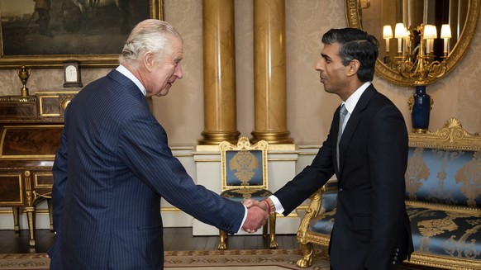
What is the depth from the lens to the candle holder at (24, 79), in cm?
600.0
